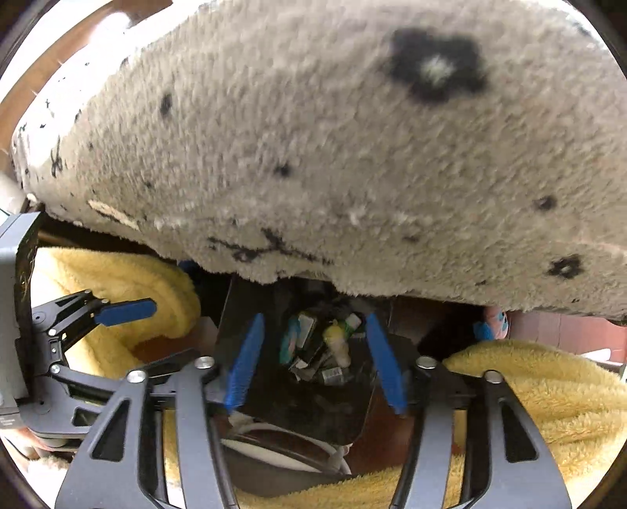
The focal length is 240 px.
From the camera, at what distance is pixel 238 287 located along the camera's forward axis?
0.349m

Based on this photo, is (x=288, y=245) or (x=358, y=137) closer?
(x=358, y=137)

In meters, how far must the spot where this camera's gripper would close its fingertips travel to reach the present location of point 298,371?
0.319

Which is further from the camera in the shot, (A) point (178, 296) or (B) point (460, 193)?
(A) point (178, 296)

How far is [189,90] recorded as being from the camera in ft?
0.221

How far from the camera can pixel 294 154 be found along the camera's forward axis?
3.21 inches

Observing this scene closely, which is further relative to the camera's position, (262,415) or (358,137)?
(262,415)

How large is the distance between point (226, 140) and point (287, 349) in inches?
15.53

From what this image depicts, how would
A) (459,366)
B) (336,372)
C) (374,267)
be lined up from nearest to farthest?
(374,267), (459,366), (336,372)

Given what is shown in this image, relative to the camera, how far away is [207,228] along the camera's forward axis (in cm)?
15.8

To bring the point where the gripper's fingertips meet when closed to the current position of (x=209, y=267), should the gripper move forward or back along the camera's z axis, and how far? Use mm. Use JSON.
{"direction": "forward", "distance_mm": 113}

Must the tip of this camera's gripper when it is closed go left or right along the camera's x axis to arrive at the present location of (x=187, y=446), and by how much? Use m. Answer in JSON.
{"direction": "left", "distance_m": 0.033}

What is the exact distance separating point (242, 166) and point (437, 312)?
388 millimetres

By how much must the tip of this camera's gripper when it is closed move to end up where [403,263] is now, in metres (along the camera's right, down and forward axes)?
(0.050, -0.033, 0.000)

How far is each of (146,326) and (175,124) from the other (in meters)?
0.347

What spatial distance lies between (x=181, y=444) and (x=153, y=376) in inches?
1.58

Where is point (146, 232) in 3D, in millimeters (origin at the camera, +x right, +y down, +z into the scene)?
(-172, -26, 206)

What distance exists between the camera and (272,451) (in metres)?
0.254

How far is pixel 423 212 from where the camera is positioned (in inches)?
3.42

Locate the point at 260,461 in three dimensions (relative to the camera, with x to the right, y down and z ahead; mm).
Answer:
(-71, 278, 236)

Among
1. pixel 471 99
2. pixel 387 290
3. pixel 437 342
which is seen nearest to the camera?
pixel 471 99

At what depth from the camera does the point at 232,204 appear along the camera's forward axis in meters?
0.123

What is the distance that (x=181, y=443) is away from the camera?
0.137 ft

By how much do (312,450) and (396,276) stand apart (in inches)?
12.38

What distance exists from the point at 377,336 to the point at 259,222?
87 millimetres

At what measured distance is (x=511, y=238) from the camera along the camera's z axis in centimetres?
7.7

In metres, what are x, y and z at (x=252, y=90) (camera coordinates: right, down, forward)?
(-0.020, -0.054, 0.063)
